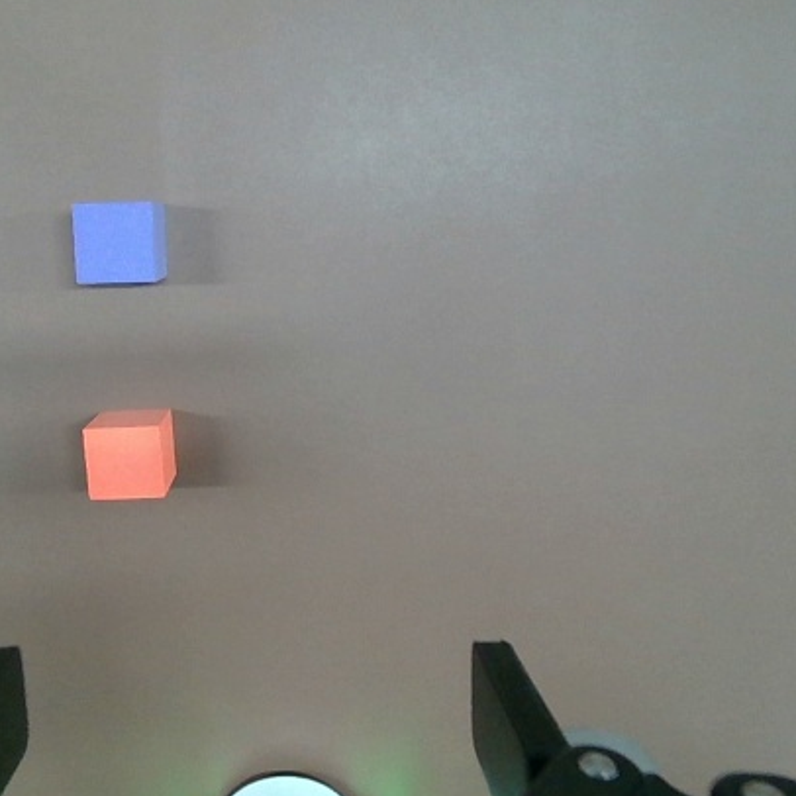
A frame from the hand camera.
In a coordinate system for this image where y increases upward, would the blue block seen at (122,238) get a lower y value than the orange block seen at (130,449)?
no
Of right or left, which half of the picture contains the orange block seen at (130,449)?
left
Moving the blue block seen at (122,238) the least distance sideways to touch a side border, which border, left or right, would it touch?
left
